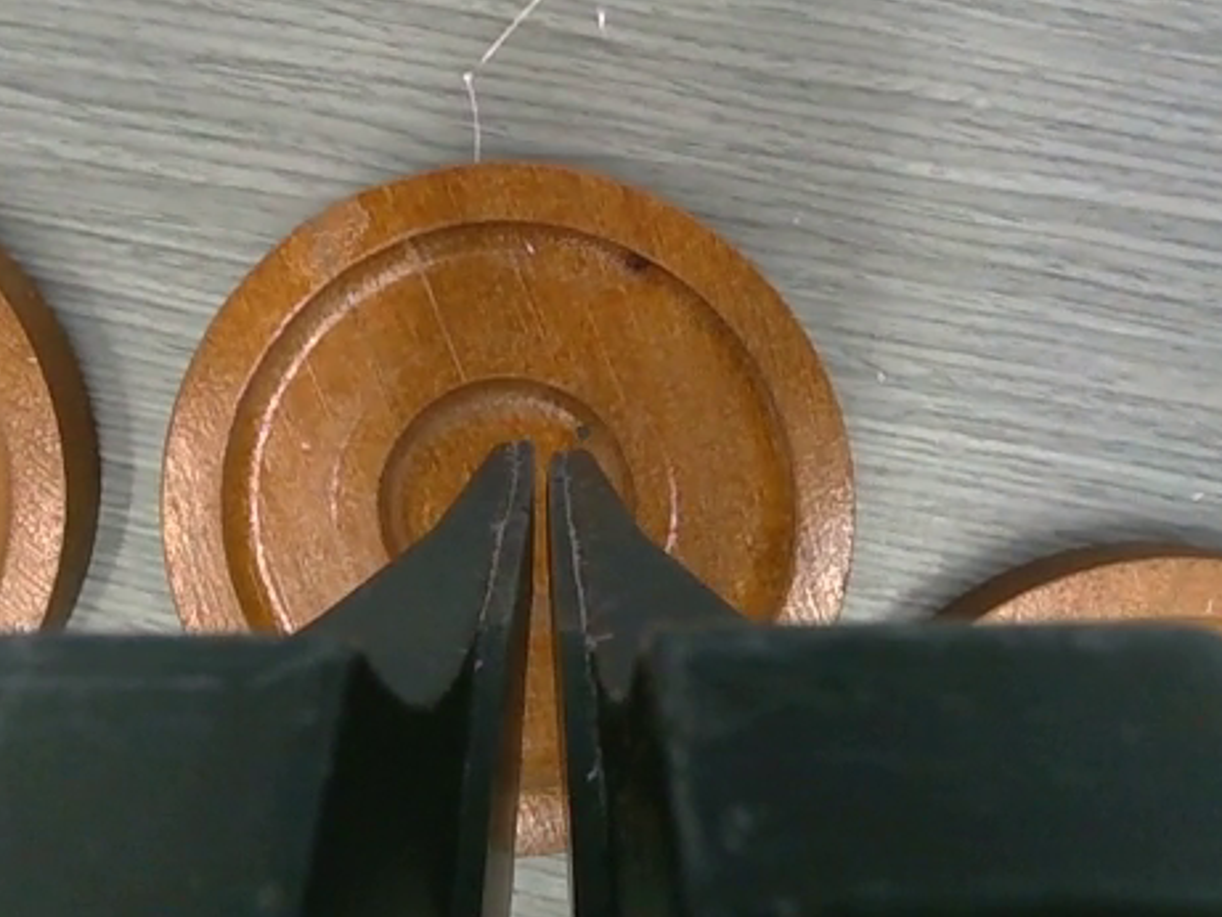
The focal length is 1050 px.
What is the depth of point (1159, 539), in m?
0.169
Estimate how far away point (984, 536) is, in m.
0.170
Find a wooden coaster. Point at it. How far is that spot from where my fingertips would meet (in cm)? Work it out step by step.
Where the fingertips would meet: pixel (537, 471), depth ≈ 14.9 cm
Wooden coaster: pixel (465, 308), depth ≈ 16.3 cm
Forward = object depth - fingertip depth = 16.3 - 14.9 = 1.4 cm
Right of the fingertips ≈ -1.2 cm
Down from the fingertips ≈ -2.4 cm
Distance = √(forward² + right² + down²) = √(1.4² + (-1.2)² + (-2.4)²) = 3.0 cm
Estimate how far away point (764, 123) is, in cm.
17.0
